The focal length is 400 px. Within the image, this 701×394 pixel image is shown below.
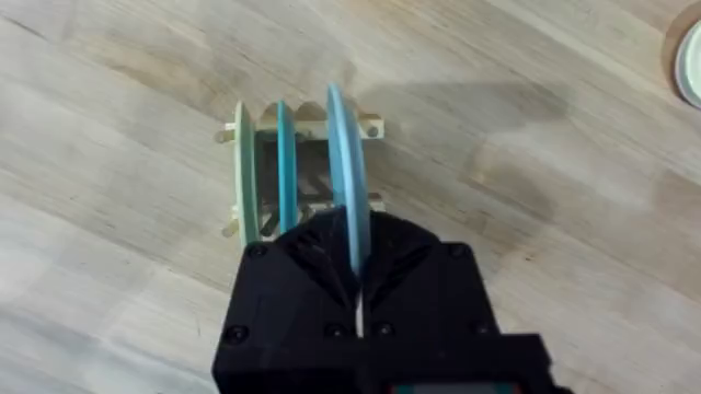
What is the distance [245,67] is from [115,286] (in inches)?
8.82

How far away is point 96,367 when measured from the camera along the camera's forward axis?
368mm

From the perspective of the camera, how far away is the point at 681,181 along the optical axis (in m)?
0.352

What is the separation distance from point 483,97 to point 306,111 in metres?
0.147

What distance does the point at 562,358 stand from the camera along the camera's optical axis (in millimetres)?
381

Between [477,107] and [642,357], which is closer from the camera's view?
[477,107]

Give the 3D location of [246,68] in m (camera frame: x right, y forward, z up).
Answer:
(-0.087, 0.322, 0.099)

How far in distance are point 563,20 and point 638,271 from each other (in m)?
0.235

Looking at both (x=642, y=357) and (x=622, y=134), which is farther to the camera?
(x=642, y=357)

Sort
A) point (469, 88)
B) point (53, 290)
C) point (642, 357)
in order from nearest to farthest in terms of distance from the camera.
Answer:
1. point (469, 88)
2. point (53, 290)
3. point (642, 357)

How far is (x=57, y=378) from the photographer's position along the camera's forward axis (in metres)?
0.369

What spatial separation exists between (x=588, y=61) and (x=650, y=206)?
5.55 inches

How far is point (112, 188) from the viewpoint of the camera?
0.337m

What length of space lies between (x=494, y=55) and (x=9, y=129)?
0.399m

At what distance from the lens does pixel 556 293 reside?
14.49 inches

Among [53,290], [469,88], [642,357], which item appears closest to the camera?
[469,88]

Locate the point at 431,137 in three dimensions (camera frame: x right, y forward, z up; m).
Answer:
(0.063, 0.337, 0.045)

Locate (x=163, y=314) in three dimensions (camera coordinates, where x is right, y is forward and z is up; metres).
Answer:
(-0.172, 0.360, -0.111)

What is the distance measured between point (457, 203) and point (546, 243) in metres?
0.090

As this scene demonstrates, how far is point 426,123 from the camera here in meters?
0.335

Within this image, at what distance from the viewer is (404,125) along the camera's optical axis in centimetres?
33.4

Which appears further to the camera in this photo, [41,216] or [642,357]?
[642,357]

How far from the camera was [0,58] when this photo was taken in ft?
1.033
